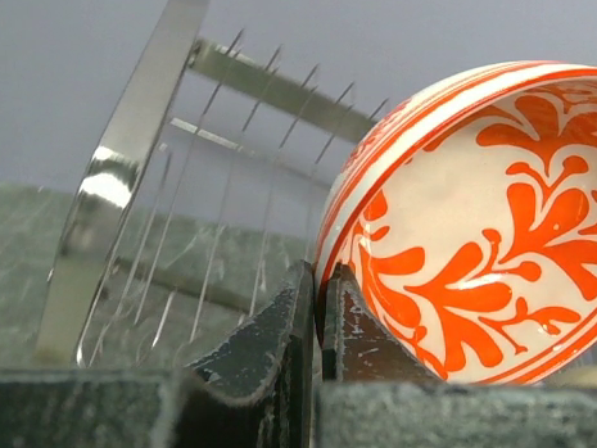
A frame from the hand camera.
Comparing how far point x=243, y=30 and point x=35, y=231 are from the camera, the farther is point x=35, y=231.
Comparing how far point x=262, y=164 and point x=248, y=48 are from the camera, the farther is point x=262, y=164.
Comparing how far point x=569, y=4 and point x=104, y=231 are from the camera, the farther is point x=569, y=4.
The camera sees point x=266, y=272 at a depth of 30 in.
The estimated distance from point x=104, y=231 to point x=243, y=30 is 15 in.
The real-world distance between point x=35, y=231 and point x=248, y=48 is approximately 13 in.
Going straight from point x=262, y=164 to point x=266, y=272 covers 6 in.
